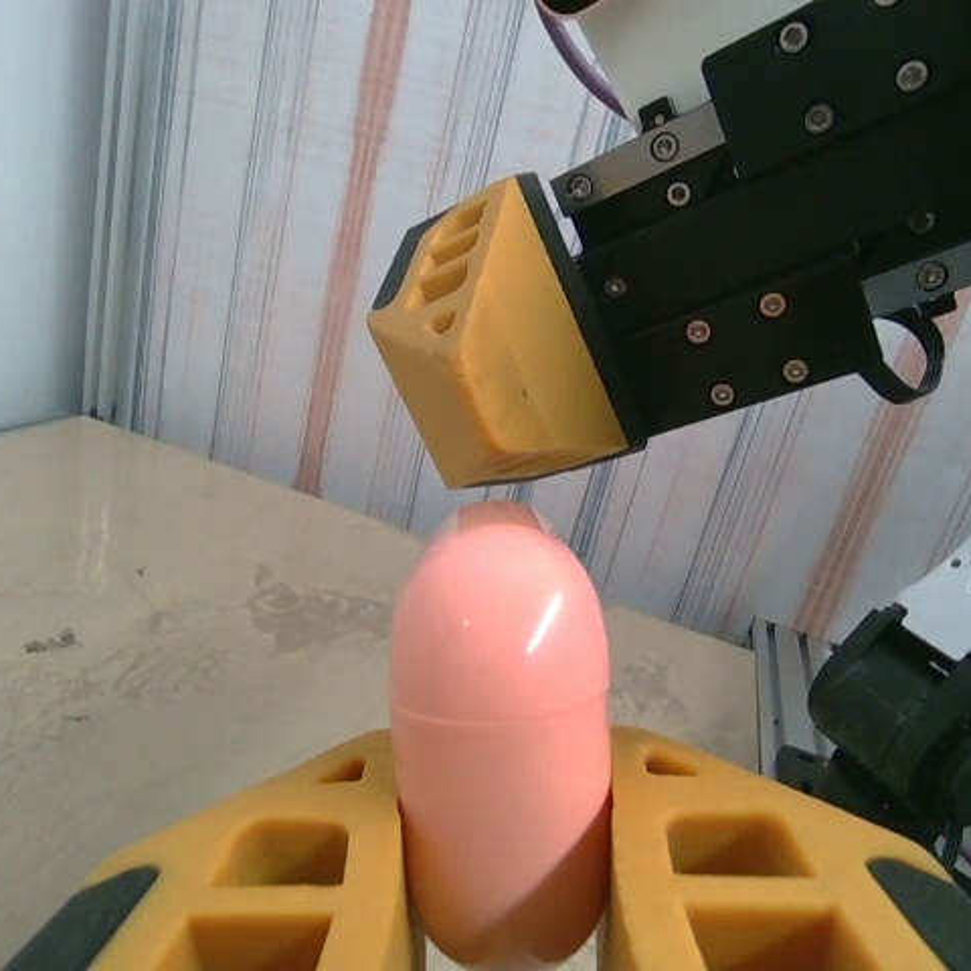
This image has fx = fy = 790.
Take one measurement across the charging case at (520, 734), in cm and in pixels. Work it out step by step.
Actual span ≈ 2.1 cm
Edge pixels: (391, 734), (609, 734)
Span in pixels = 609 − 391 = 218 px
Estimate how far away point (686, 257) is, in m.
0.17
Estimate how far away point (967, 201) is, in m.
0.14
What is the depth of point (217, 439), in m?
0.86
